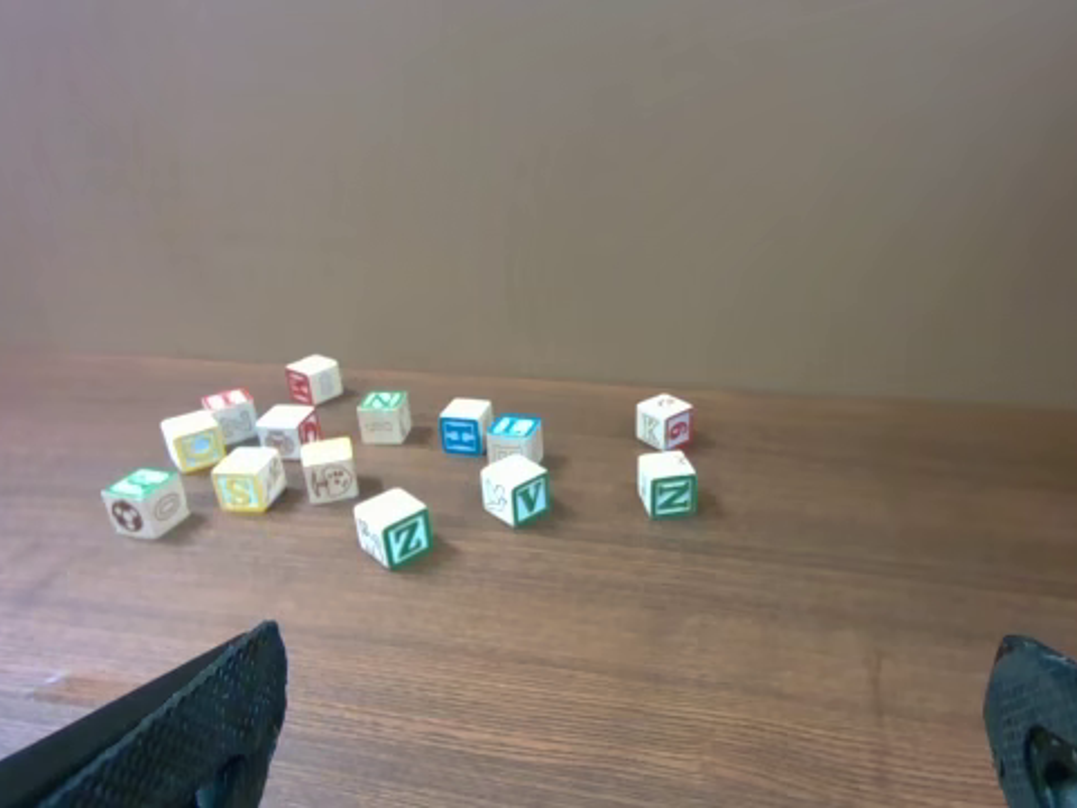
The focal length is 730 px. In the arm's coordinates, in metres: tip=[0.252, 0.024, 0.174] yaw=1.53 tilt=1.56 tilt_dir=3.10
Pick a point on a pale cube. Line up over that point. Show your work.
Pale cube: at (146, 508)
Where the gripper would land: below the picture
Gap right in the picture ≈ -0.291 m
Gap up in the picture ≈ 0.288 m
Picture right, in the arm's axes = (cos(yaw), sin(yaw)) = (cos(1.53), sin(1.53)) = (0.041, 0.999)
Picture up, in the arm's axes = (-sin(yaw), cos(yaw)) = (-0.999, 0.041)
Move = gap right * picture right + gap up * picture up = -0.291 * (0.041, 0.999) + 0.288 * (-0.999, 0.041) = (-0.300, -0.279) m
Goal = tip + move = (0.252, 0.024) + (-0.300, -0.279) = (-0.048, -0.255) m
Distance to move = sqrt((-0.300)^2 + (-0.279)^2) = 0.410 m
Lined up already (within 0.02 m)? 0.410 >= 0.02, so no
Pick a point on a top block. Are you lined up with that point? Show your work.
Top block: at (660, 414)
Where the gripper would land: below the picture
Gap right in the picture ≈ 0.016 m
Gap up in the picture ≈ 0.405 m
Picture right, in the arm's axes = (cos(yaw), sin(yaw)) = (cos(1.53), sin(1.53)) = (0.041, 0.999)
Picture up, in the arm's axes = (-sin(yaw), cos(yaw)) = (-0.999, 0.041)
Move = gap right * picture right + gap up * picture up = 0.016 * (0.041, 0.999) + 0.405 * (-0.999, 0.041) = (-0.404, 0.033) m
Goal = tip + move = (0.252, 0.024) + (-0.404, 0.033) = (-0.152, 0.057) m
Distance to move = sqrt((-0.404)^2 + 0.033^2) = 0.405 m
Lined up (within 0.02 m)? 0.405 >= 0.02, so no
